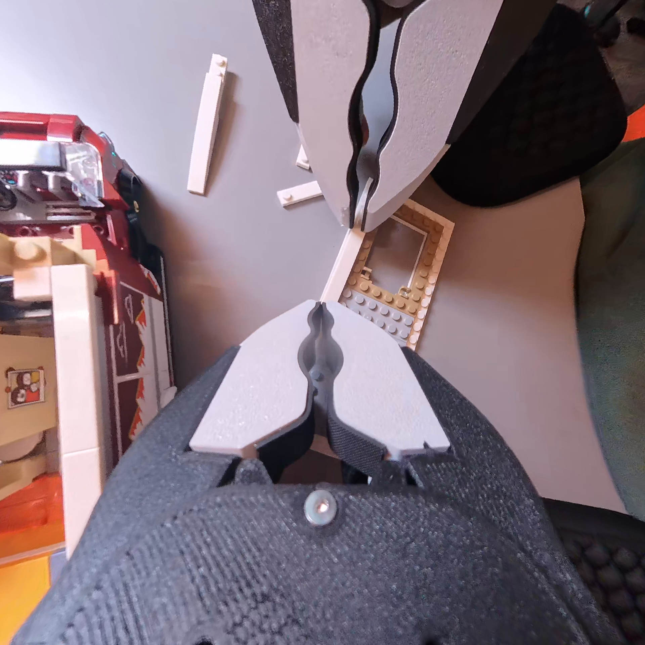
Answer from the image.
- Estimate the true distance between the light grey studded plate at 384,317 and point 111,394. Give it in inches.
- 5.2in
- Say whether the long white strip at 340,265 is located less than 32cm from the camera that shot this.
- yes
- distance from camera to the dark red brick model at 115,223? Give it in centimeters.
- 10.6cm
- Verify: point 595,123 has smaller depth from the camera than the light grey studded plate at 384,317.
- no
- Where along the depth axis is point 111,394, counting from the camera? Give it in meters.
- 0.078m
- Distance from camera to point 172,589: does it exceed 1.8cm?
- yes
